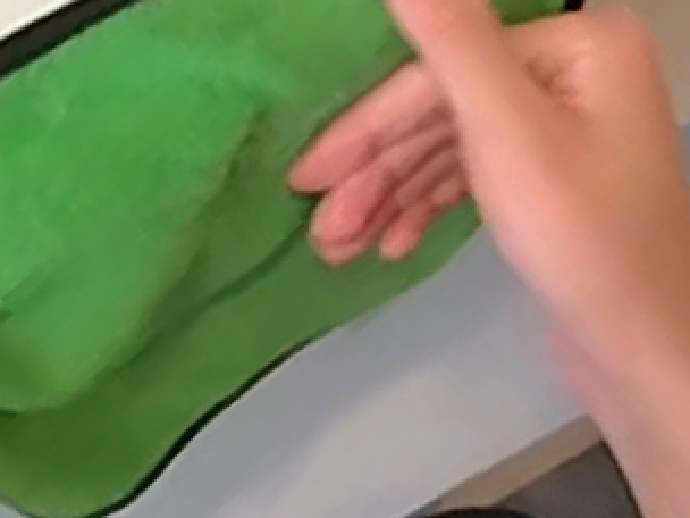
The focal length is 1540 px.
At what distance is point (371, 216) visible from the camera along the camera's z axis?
40.0 centimetres

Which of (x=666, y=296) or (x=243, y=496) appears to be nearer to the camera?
(x=666, y=296)

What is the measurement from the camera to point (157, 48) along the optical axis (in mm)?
347

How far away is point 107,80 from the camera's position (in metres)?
0.34

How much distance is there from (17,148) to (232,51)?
0.05m

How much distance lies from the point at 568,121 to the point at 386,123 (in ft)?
0.15

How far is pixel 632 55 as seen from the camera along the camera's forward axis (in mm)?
375

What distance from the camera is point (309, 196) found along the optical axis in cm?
40.0

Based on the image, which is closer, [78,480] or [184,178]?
[184,178]

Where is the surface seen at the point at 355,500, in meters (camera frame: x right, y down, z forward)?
(0.004, 0.122, 0.787)

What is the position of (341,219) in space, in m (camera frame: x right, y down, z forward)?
(-0.001, -0.010, 0.395)

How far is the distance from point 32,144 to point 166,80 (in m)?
0.03

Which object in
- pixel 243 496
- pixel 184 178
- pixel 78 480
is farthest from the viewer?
pixel 243 496

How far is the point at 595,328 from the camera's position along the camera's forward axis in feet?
1.21

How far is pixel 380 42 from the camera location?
1.223ft

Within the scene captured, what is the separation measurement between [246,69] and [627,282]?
10.0 centimetres

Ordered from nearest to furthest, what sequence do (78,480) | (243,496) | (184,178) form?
(184,178)
(78,480)
(243,496)

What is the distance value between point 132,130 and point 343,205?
0.226ft

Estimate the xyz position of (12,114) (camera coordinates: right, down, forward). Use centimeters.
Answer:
(-7.4, -3.2, 33.9)

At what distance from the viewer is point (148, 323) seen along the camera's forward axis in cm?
37.1

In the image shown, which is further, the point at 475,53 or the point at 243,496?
the point at 243,496

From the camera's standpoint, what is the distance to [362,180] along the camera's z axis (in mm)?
393

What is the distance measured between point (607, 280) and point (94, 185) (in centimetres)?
12.0
